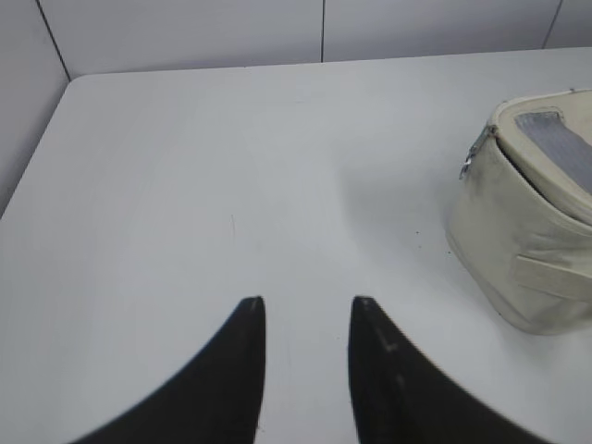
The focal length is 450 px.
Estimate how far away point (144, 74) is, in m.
0.687
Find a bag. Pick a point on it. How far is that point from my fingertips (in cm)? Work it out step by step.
Where the fingertips would meet: at (306, 341), depth ≈ 12.0 cm
Bag: at (518, 240), depth ≈ 35.3 cm
Ahead = object depth - fingertip depth = 35.3 - 12.0 = 23.3 cm
Right of the fingertips ≈ 16.8 cm
Down from the fingertips ≈ -0.9 cm
Total distance = √(ahead² + right² + down²) = √(23.3² + 16.8² + (-0.9)²) = 28.7 cm
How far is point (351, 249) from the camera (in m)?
0.456
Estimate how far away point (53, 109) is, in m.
0.660
